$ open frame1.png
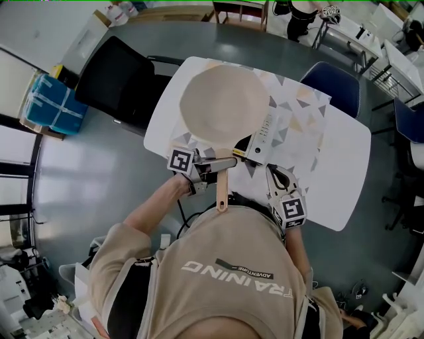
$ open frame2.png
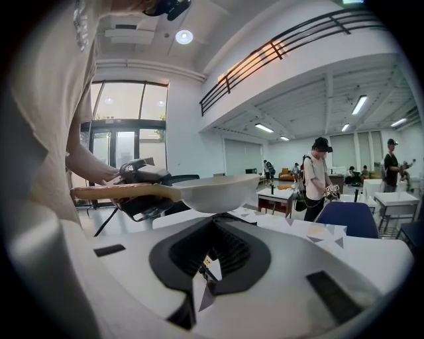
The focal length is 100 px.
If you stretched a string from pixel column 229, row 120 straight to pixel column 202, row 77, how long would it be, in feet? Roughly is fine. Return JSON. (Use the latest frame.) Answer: {"answer_ft": 8}
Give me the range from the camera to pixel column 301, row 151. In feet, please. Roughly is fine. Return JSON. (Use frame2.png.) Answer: {"answer_ft": 15}
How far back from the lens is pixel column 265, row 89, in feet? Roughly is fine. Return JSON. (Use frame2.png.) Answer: {"answer_ft": 5}
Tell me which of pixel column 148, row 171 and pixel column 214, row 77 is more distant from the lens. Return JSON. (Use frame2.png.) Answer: {"answer": "pixel column 214, row 77"}
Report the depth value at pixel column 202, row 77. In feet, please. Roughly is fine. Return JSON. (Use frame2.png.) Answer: {"answer_ft": 11}
